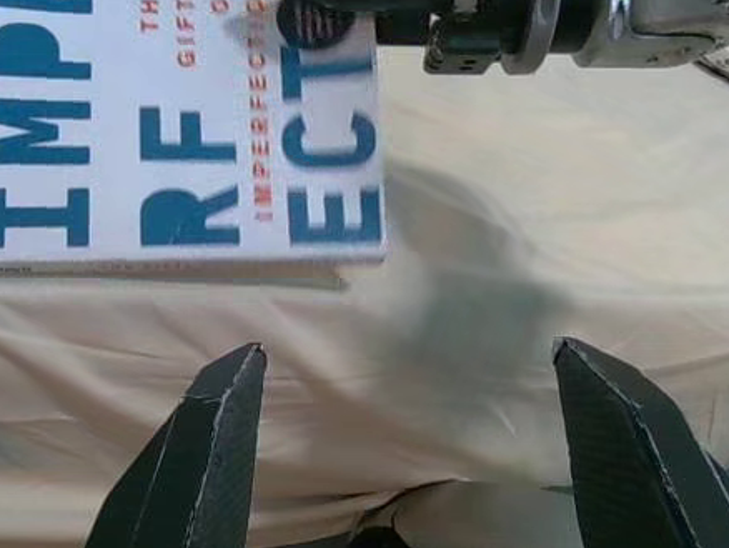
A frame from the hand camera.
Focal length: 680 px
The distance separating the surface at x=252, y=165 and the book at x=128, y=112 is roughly 55 millimeters.
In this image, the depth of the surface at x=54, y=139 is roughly 262 millimeters.
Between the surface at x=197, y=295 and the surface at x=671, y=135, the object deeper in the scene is the surface at x=671, y=135.
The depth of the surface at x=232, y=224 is 277 millimeters.
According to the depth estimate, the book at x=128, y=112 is 272 millimeters from the camera.
